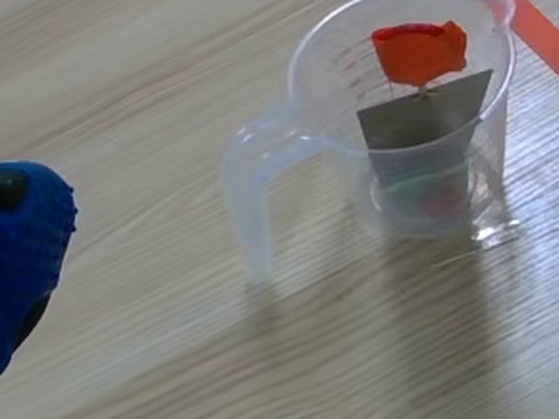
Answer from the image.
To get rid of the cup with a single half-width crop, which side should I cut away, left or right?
right
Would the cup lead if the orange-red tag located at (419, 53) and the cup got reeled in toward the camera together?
no
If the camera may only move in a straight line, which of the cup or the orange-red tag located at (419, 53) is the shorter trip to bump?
the orange-red tag
